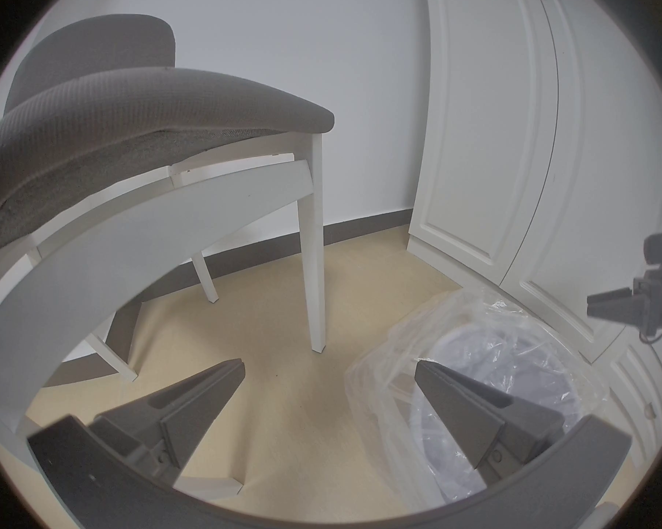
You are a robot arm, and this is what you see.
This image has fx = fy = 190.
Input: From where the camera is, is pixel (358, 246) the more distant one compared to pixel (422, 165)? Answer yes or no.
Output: yes
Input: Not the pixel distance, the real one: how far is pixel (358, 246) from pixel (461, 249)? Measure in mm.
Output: 417 mm
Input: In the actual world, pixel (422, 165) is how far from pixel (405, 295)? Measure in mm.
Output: 462 mm
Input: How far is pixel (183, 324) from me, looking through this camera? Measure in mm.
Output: 443 mm
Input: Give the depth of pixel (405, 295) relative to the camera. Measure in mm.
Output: 572 mm
